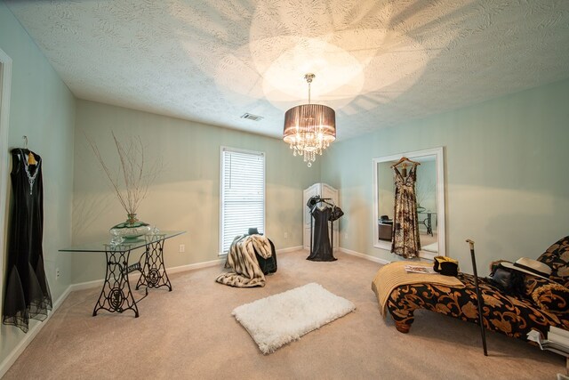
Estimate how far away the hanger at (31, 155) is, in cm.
170.1
